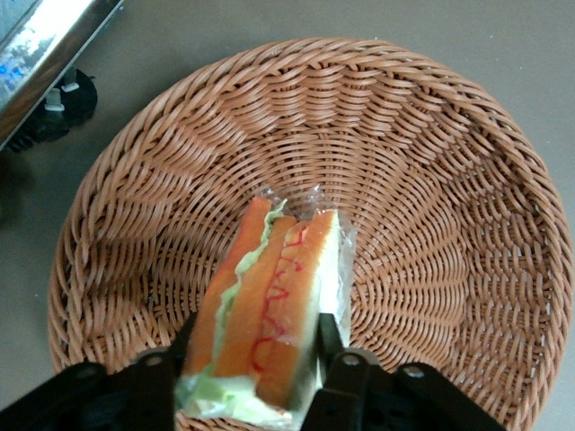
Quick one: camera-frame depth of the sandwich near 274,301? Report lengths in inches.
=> 5.4 in
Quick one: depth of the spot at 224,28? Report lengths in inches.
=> 8.6 in
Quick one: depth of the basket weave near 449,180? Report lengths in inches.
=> 9.1 in
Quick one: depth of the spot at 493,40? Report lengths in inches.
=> 9.9 in
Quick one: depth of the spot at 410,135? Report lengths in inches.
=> 8.6 in
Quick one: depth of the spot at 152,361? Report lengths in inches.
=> 4.5 in
